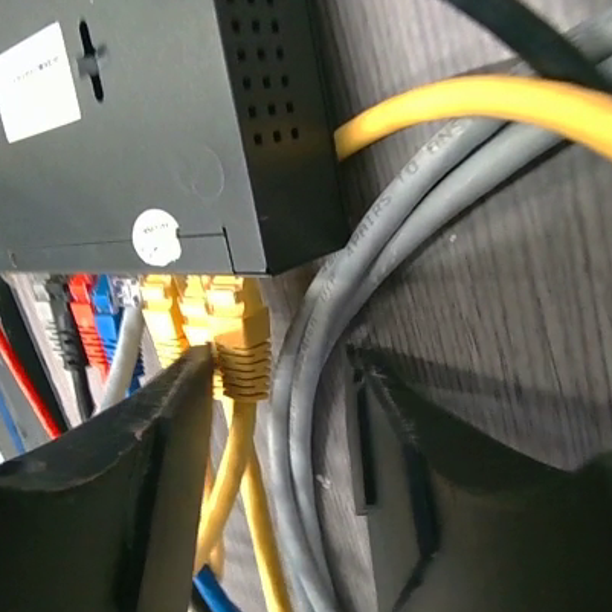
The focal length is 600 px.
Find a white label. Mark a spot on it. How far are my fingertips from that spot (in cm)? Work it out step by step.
Where the fingertips would meet: at (280, 361), depth ≈ 14.9 cm
White label: at (31, 75), depth ≈ 15.3 cm
Ahead = object depth - fingertip depth = 15.3 - 14.9 = 0.4 cm
Right of the fingertips ≈ -6.5 cm
Down from the fingertips ≈ -7.3 cm
Distance = √(ahead² + right² + down²) = √(0.4² + (-6.5)² + (-7.3)²) = 9.8 cm
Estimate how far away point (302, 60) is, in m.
0.12
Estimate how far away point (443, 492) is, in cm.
6.1
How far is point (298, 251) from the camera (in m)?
0.12
